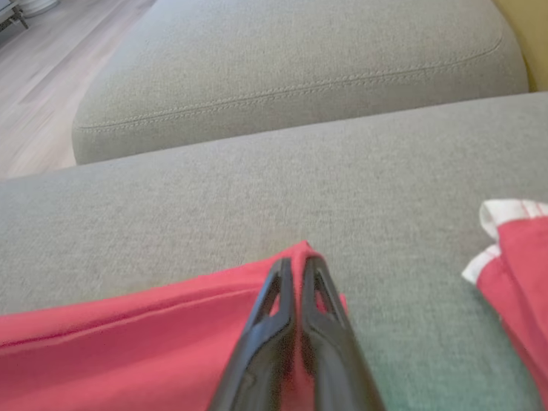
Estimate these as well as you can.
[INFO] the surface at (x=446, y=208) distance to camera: 17.4 centimeters
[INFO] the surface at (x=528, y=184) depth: 17.5 centimeters
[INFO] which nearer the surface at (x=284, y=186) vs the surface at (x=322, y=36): the surface at (x=284, y=186)
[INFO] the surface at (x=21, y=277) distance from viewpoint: 21.0 centimeters
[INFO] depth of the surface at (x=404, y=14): 39.6 centimeters
